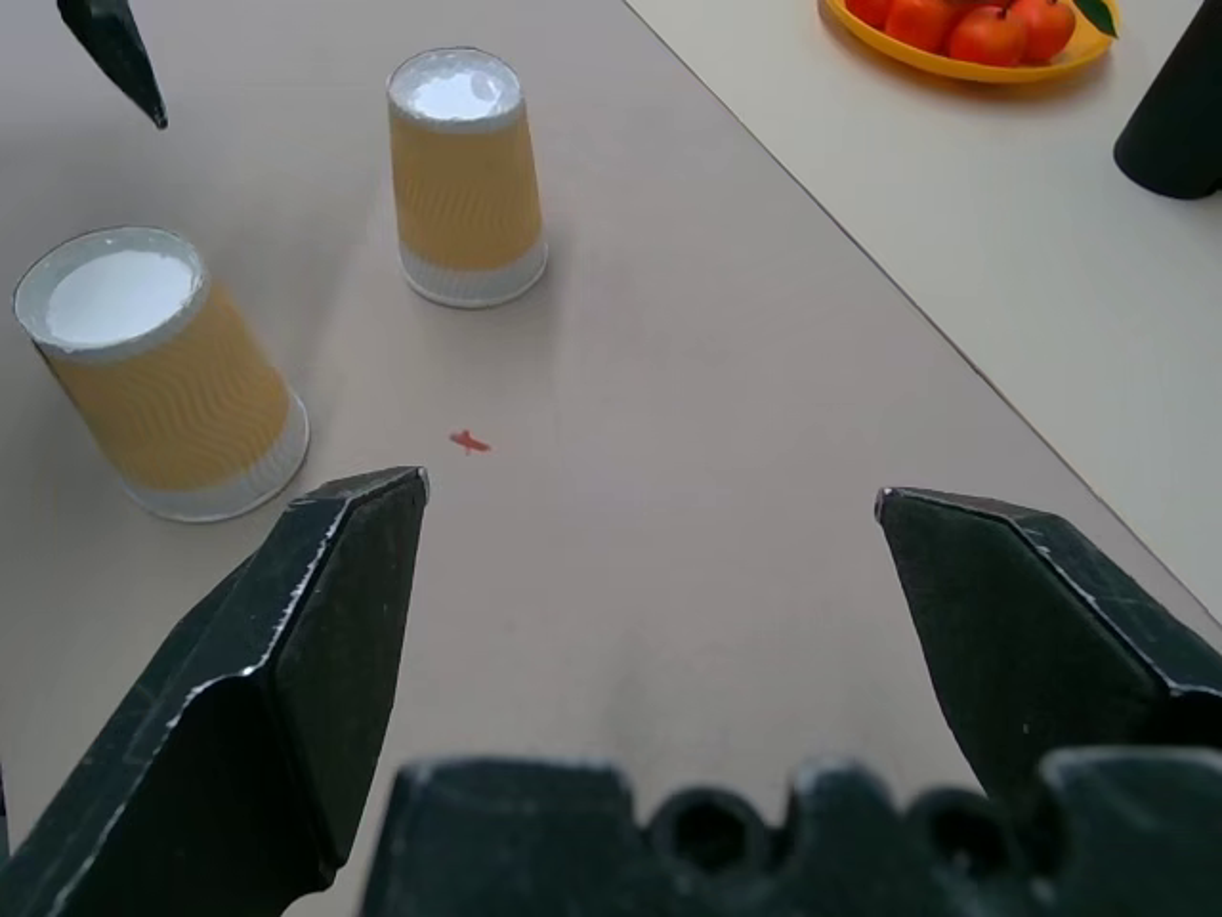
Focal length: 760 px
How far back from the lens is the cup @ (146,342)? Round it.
22 centimeters.
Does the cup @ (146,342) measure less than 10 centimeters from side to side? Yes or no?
Yes.
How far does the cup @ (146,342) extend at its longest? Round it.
10 centimeters.
